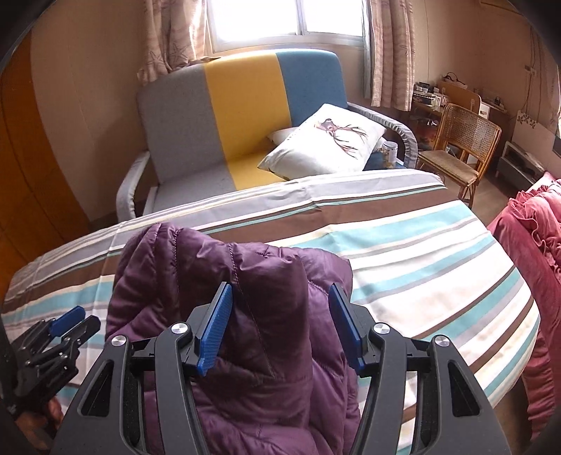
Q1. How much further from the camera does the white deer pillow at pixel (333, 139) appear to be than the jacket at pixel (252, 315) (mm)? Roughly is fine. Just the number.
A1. 585

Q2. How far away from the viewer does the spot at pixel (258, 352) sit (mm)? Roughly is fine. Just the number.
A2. 106

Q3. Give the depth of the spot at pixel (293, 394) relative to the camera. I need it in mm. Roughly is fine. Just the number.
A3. 100

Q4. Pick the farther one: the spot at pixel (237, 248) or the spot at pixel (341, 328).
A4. spot at pixel (237, 248)

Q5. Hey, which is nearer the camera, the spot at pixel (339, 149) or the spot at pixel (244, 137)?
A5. spot at pixel (339, 149)

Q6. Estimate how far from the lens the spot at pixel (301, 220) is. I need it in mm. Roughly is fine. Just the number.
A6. 363

